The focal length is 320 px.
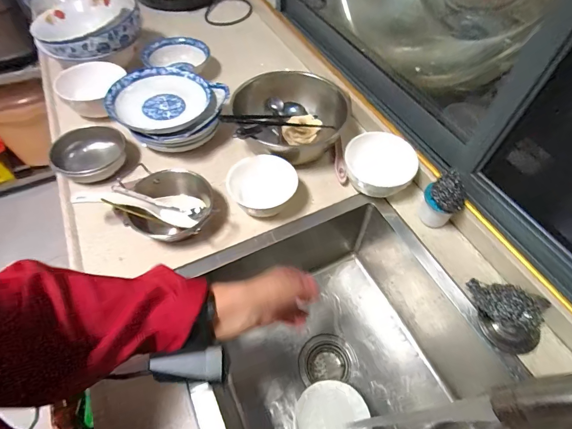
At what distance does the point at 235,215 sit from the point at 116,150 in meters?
0.294

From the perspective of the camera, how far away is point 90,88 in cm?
73.5

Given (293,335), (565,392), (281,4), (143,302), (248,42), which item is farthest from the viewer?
(281,4)

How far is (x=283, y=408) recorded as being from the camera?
0.556 meters

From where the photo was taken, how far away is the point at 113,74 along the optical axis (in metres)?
0.729

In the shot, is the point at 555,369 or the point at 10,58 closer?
the point at 555,369

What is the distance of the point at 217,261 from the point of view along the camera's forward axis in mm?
523

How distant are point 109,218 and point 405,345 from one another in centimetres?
58.9

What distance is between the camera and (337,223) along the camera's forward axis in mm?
733

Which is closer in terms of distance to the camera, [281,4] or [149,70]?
[149,70]

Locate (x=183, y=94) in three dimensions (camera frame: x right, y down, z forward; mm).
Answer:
(-214, -254, 696)

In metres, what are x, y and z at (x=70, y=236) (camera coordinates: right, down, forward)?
(-0.345, 0.036, 0.541)

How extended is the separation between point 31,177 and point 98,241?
1.344 m

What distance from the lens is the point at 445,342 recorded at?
58.5cm

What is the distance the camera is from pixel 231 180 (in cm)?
55.8

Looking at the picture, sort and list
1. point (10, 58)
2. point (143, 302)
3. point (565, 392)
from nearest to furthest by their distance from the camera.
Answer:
point (565, 392)
point (143, 302)
point (10, 58)

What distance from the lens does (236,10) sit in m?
1.001

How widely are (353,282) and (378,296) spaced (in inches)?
2.43

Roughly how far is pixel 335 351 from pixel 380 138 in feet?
1.430

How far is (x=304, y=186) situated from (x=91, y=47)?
552 mm

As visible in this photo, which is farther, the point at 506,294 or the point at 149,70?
the point at 149,70

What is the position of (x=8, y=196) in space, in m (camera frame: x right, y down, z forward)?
(-1.358, -0.087, 1.671)

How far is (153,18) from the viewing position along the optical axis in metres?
0.967
